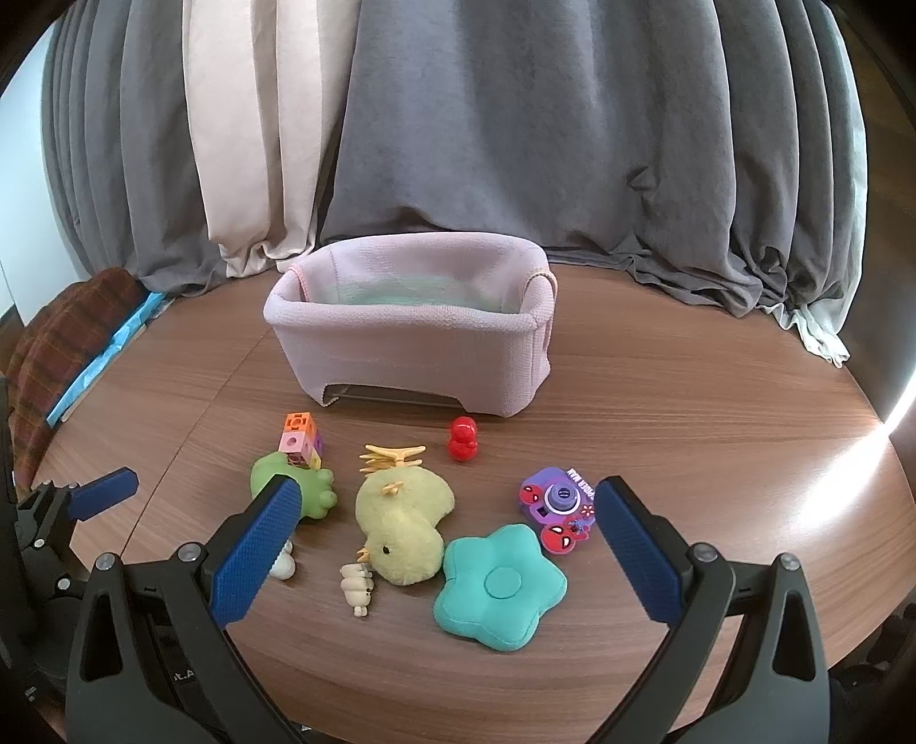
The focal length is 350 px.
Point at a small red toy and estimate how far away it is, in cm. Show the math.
Pixel: (462, 445)
Endpoints: (462, 416), (462, 461)
Apparent size = 461 - 416 = 45 px
Physical size ≈ 3.5 cm
Depth = focal length × physical size / apparent size = 350 × 3.5 / 45 = 27.2 cm
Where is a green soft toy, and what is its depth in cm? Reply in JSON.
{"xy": [319, 499], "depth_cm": 21.9}
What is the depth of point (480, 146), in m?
0.456
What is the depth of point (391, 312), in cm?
23.2
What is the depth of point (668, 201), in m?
0.385
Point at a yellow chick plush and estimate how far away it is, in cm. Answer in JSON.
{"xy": [402, 505], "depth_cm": 19.3}
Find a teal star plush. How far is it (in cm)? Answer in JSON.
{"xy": [501, 582], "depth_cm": 17.2}
